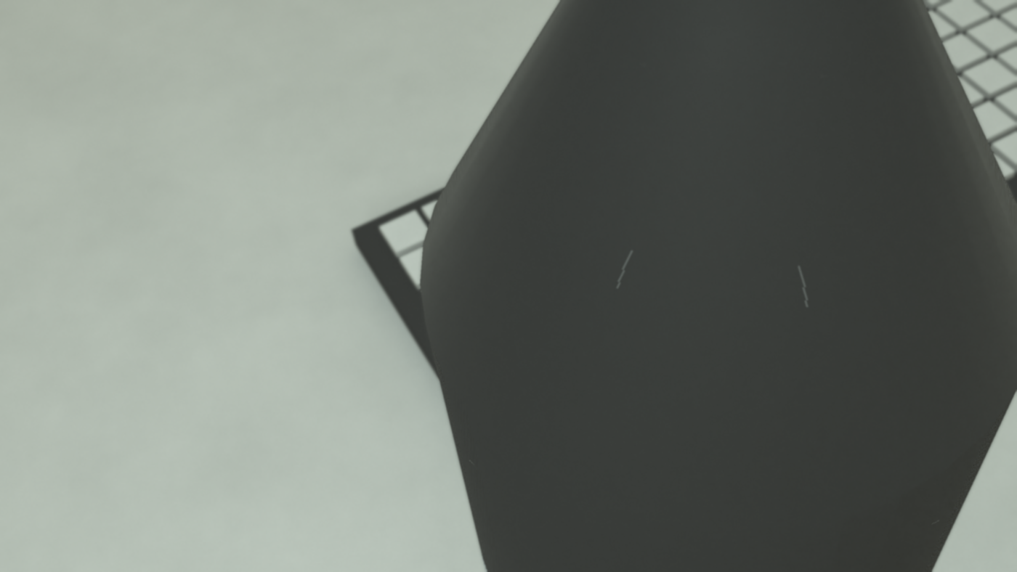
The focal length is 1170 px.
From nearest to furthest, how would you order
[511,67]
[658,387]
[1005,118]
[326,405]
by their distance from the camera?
[658,387], [326,405], [1005,118], [511,67]

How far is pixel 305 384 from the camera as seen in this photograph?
44.5 cm

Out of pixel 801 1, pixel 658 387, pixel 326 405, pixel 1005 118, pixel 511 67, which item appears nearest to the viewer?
pixel 801 1

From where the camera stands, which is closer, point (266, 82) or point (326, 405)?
point (326, 405)

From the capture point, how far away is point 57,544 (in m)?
0.412

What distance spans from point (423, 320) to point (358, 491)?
69mm

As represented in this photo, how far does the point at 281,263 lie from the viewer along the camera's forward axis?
19.04 inches

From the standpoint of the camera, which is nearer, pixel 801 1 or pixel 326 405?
pixel 801 1

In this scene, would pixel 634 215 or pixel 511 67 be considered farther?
pixel 511 67

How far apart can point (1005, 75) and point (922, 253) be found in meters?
0.399

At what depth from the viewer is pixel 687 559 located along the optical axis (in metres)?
0.153

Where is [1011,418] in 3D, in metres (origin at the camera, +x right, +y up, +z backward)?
(0.176, -0.046, -0.410)

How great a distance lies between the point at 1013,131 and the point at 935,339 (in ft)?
1.232

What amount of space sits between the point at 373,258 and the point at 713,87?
350mm

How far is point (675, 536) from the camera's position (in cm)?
14.8

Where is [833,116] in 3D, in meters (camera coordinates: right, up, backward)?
(0.034, 0.018, -0.123)

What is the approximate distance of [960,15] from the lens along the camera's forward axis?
1.691 feet

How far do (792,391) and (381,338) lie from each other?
0.330 meters

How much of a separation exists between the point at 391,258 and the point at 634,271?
33.4 cm

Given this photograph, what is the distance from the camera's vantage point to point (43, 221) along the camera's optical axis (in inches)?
20.10

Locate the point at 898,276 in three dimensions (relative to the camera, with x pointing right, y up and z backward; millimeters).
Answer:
(44, 1, -134)

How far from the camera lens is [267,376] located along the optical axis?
1.474 feet

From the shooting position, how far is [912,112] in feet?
0.423
